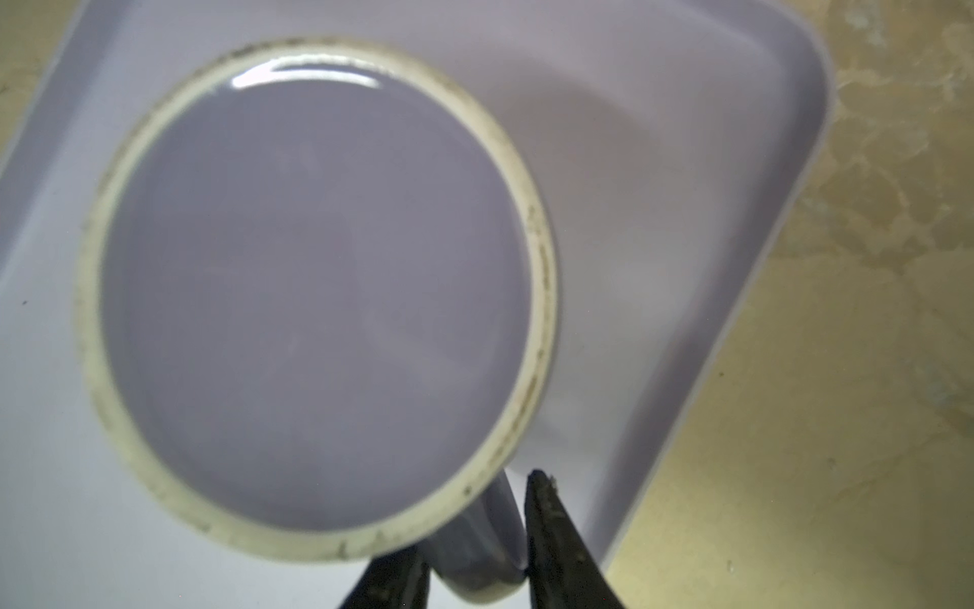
The answer for where the mug @ (316, 290) is vertically in the image relative to the tray @ (685, 105) is down.
From the mug @ (316, 290), the jaws are off to the right as seen in the photo.
The horizontal direction the mug @ (316, 290) must move in the image to reach the tray @ (685, 105) is right.
Pushing the mug @ (316, 290) to the tray @ (685, 105) moves it, in depth from the camera, farther
